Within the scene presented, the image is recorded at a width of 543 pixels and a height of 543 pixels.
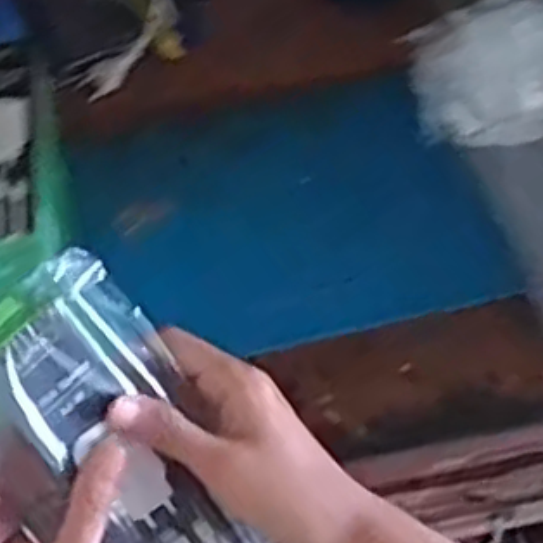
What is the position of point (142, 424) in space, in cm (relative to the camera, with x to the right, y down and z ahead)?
(-5.3, 6.1, 40.3)

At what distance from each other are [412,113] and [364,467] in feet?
0.83

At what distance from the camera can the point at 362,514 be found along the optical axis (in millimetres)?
410

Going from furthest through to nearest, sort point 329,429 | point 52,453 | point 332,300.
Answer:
point 332,300
point 329,429
point 52,453

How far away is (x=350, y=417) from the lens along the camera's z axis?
59.3cm

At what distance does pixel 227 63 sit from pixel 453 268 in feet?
0.79

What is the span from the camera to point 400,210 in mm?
697

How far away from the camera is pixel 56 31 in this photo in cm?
70.0

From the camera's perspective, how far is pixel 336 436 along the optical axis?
0.59m

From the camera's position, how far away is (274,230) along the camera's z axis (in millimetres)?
705

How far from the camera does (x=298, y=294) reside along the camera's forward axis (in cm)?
68.8

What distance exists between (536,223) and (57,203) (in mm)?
326

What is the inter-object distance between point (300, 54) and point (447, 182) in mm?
153

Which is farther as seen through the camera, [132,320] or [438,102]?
[438,102]

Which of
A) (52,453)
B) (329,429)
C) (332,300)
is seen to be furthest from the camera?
(332,300)

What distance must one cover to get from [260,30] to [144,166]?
0.15 meters

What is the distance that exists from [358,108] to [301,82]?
0.05 metres

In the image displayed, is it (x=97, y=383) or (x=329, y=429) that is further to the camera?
(x=329, y=429)

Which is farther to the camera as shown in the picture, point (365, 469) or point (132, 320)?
point (365, 469)

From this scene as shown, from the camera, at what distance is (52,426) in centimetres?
39.2

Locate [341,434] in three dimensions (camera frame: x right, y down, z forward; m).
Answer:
(0.039, 0.093, 0.592)

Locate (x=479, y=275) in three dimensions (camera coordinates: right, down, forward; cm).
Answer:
(13.8, 0.1, 67.7)

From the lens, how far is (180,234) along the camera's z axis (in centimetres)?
69.6
